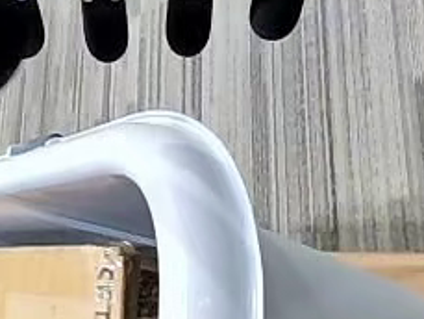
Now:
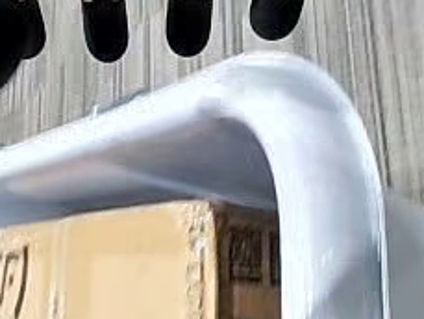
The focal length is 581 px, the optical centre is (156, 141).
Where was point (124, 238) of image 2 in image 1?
[38, 276]
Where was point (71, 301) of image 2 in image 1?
out of view
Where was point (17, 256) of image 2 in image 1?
out of view
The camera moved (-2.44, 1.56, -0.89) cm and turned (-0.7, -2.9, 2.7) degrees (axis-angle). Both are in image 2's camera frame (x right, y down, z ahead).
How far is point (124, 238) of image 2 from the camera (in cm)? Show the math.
In image 1: (38, 276)
Lens distortion: small
With the camera's turn undone = (38, 276) rotated by (0.7, 2.9, -2.7) degrees = (75, 272)
Disparity in x = 75 - 124 = -49 px
Pixels from centre = 75 - 156 = -81 px
Depth = (focal length × move right - pixels from centre × move ahead) / disparity = (581 × (-2.44) - (-81) × (-0.89)) / (-49) = (-1417.64 - 72.09) / (-49) = -1489.73 / (-49) = 30.4 cm
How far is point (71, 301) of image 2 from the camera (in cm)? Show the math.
In image 1: out of view, so can't triangulate
Estimated depth ≈ 33.3 cm
